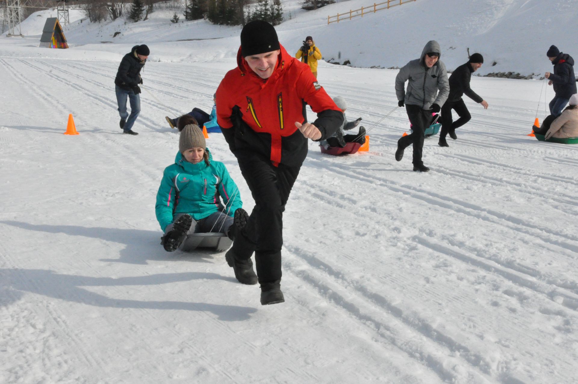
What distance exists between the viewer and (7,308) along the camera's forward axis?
2.94 meters

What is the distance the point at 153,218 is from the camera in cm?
465

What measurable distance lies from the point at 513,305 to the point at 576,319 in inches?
13.5

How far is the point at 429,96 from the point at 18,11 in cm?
6910

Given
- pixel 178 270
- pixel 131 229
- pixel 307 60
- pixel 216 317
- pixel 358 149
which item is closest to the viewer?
pixel 216 317

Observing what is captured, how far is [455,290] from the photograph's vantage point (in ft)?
10.8

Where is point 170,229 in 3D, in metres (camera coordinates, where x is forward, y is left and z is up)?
(3.58, 0.84, -0.27)

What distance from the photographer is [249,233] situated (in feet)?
10.1

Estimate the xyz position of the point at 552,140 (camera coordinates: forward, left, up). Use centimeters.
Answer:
(870, -456, 89)

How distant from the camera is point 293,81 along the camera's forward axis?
9.04 ft

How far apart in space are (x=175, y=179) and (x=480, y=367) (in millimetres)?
2454

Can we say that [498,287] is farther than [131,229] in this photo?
No

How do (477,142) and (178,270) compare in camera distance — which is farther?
(477,142)

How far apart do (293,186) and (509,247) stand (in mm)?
2618

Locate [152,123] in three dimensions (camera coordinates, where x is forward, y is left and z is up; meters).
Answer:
(9.95, 2.70, 1.35)

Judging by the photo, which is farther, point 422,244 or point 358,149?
point 358,149

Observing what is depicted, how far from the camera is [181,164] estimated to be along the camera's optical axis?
3877 millimetres

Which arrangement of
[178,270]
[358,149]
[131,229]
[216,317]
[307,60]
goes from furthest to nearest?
[307,60], [358,149], [131,229], [178,270], [216,317]

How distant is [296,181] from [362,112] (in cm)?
594

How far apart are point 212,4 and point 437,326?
5801cm

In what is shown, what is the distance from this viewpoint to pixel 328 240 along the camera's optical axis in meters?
4.15

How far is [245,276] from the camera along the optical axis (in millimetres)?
3266

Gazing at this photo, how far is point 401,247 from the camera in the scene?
4.02 meters
